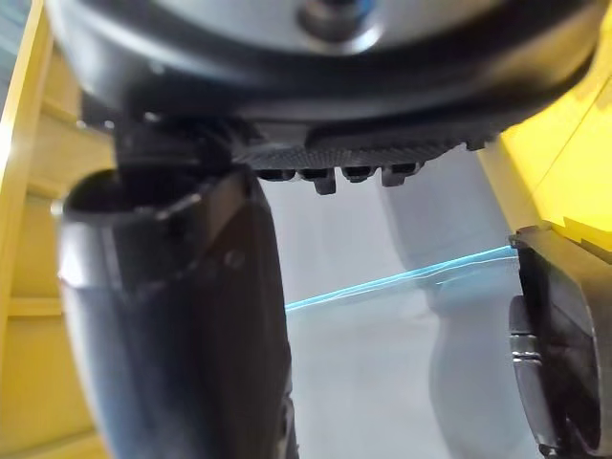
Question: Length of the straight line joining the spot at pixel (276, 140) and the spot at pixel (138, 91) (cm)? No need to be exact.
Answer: 3 cm

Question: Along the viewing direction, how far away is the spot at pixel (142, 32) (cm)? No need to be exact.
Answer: 5 cm

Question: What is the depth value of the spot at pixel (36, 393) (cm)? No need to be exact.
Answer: 12 cm

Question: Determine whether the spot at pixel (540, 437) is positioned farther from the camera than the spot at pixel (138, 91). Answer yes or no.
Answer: Yes

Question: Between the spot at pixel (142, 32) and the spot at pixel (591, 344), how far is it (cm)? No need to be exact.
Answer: 11 cm

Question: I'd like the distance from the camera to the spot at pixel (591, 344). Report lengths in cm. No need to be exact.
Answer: 6 cm

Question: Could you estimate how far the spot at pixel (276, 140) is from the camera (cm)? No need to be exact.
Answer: 6 cm

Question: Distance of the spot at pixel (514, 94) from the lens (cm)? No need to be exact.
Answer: 5 cm

